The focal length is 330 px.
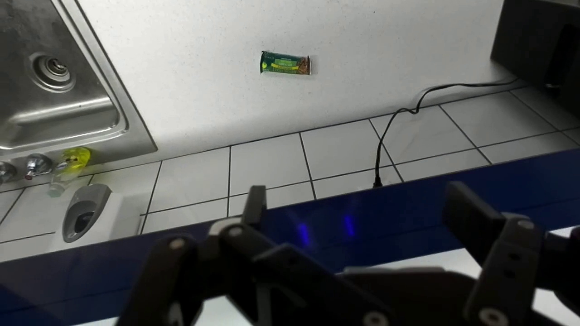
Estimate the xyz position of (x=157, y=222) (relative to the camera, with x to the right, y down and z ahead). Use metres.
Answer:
(-0.318, 0.147, 0.774)

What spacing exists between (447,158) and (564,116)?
0.335 metres

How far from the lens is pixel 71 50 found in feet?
2.736

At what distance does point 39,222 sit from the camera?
2.730ft

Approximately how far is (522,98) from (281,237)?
3.086ft

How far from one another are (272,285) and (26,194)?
111.5 centimetres

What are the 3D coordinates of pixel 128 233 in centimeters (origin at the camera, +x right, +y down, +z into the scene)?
(-35.9, 16.4, 72.4)

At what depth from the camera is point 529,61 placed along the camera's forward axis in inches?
29.22

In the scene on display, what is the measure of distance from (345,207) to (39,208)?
3.050 feet

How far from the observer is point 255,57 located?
2.597 feet

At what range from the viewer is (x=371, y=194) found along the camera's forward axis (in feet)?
0.938

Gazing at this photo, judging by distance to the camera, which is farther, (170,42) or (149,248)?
(170,42)

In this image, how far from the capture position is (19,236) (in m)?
0.807

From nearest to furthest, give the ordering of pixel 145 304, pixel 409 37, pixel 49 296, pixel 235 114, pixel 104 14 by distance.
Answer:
pixel 145 304
pixel 49 296
pixel 104 14
pixel 409 37
pixel 235 114

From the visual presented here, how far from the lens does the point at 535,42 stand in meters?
0.717

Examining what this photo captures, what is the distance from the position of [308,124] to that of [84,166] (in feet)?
2.094

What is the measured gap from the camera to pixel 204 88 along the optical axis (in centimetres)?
82.6

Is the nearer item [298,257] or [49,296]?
[298,257]

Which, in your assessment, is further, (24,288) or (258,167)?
(258,167)

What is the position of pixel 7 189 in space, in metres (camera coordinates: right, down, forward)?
(-0.813, 0.086, 0.941)

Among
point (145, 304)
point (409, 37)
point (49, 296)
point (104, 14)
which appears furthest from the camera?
point (409, 37)

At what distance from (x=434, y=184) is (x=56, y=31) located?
0.923m

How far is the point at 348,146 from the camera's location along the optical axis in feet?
2.851
